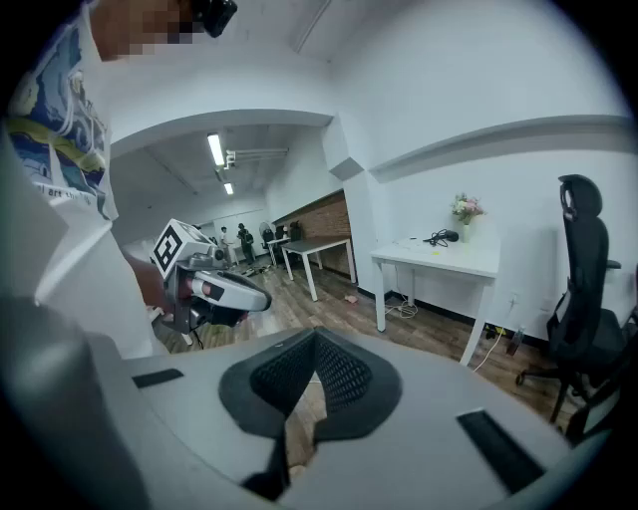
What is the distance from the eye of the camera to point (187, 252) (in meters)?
0.182

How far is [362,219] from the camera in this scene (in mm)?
1711

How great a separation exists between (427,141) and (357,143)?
2.408 feet

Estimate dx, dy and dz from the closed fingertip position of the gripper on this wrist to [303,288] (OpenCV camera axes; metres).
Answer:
(-0.265, 0.603, 2.605)

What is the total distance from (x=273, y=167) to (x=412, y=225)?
15.532ft

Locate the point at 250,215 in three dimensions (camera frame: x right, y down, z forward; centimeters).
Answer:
(-272.8, -149.8, 569.1)

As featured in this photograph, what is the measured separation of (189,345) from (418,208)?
326.1 centimetres

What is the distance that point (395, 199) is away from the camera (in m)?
1.454

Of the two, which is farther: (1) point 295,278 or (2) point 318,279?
(1) point 295,278

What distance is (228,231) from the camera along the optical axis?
5.412 metres

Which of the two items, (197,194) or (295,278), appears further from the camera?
(197,194)

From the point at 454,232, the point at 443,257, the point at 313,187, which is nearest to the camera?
the point at 443,257

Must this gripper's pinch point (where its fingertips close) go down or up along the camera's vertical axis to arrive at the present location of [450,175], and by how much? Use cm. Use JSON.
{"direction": "up", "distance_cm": 67.2}

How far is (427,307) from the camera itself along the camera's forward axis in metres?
1.380

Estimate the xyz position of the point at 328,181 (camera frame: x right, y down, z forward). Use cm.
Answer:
(16.0, -112.5, 225.3)

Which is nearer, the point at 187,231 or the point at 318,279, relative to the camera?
the point at 187,231

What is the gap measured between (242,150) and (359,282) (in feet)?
11.692

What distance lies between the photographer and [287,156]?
3344 millimetres

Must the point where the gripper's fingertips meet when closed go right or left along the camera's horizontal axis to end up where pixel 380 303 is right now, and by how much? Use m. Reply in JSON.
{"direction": "right", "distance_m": 0.557}

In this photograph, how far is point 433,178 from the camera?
3.411ft

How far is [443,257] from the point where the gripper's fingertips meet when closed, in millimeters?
970

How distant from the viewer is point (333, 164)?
163.8cm

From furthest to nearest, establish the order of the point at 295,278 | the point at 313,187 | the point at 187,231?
the point at 295,278
the point at 313,187
the point at 187,231

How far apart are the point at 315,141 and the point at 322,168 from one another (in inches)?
20.51

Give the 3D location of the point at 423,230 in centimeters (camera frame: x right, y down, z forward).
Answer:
(100.2, -21.2, 126.6)

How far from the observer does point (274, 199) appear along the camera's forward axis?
5.225m

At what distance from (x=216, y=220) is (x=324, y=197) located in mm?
4979
